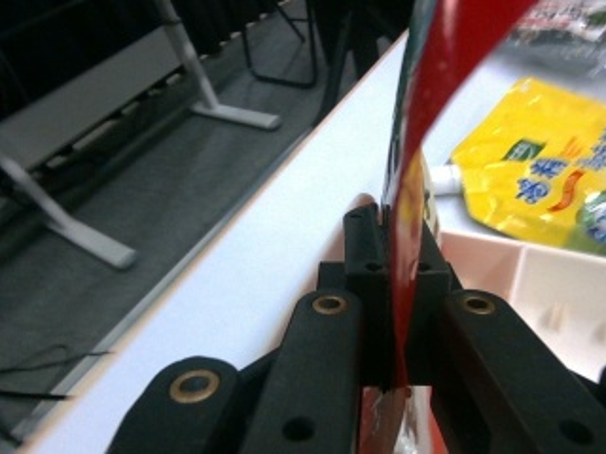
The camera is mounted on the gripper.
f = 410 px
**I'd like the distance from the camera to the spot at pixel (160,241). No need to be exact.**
about 138 centimeters

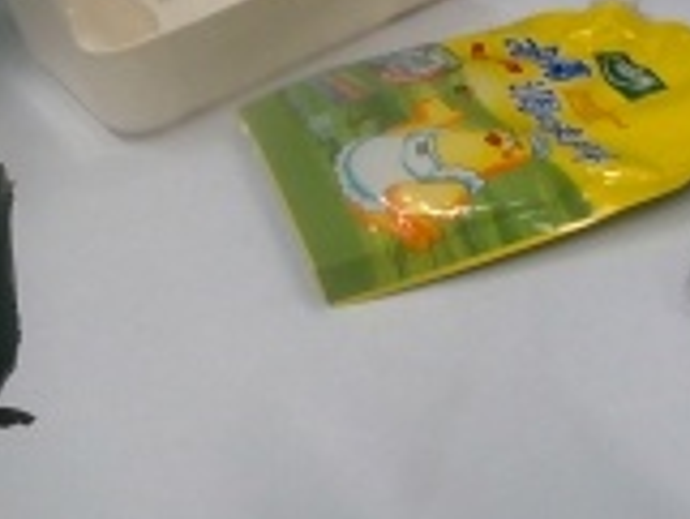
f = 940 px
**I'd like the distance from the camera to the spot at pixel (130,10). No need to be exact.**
about 41 centimeters

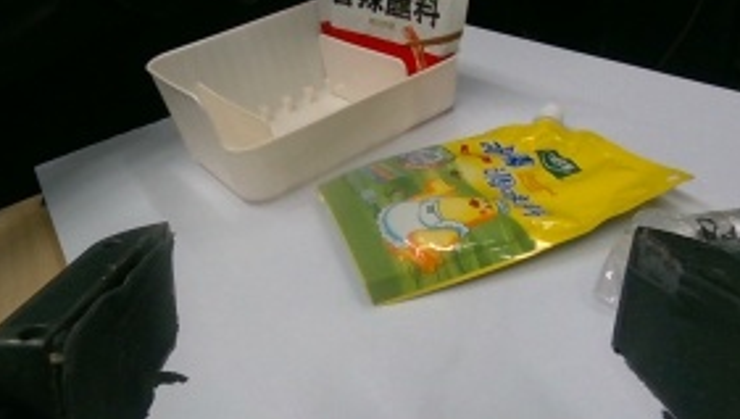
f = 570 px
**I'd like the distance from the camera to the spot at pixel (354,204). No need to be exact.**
about 38 centimeters

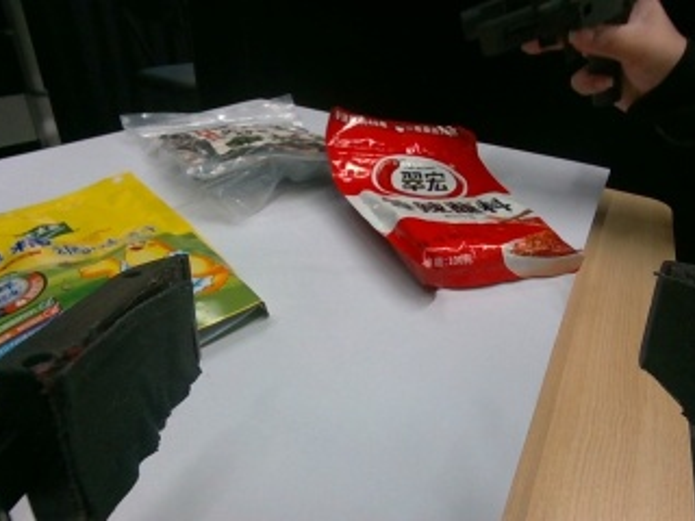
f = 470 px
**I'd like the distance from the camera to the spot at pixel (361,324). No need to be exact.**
about 26 centimeters

